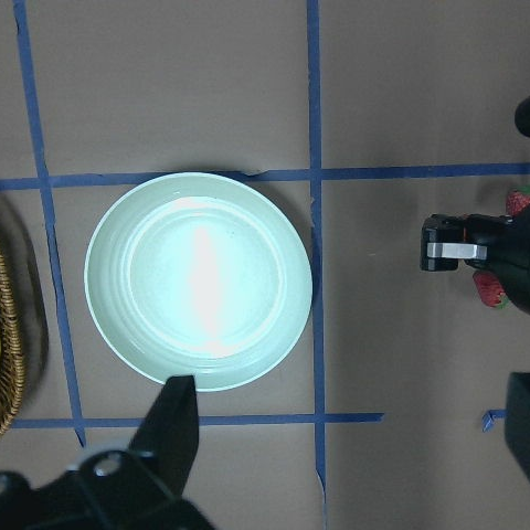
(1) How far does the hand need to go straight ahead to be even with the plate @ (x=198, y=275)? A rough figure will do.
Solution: ~12 inches
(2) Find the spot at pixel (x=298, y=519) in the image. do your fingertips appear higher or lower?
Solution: Higher
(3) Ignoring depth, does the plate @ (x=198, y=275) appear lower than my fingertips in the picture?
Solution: No
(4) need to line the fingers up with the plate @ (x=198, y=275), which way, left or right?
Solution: Left
